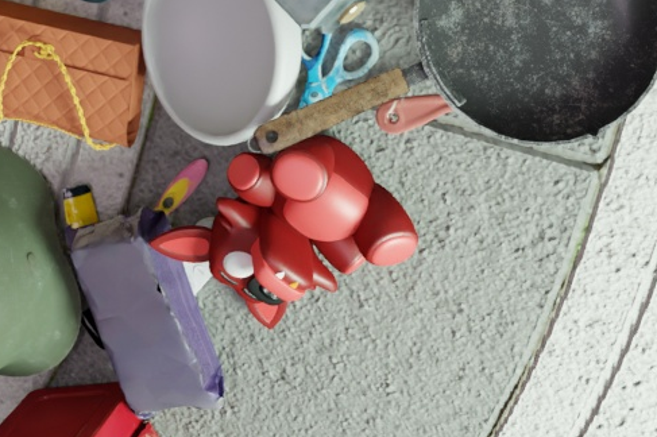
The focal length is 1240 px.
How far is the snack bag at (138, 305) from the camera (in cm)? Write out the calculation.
Endpoints: (110, 220), (182, 408)
Actual size ≈ 18.9 cm
Size in pixels = √((182 − 110)² + (408 − 220)²) = 201 px
Distance = focal length × actual size ÷ size in pixels = 1240 × 18.9 ÷ 201 = 116.6 cm
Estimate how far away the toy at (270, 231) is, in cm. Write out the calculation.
Endpoints: (161, 254), (358, 153)
Actual size ≈ 19.5 cm
Size in pixels = √((358 − 161)² + (254 − 153)²) = 221 px
Distance = focal length × actual size ÷ size in pixels = 1240 × 19.5 ÷ 221 = 109.4 cm
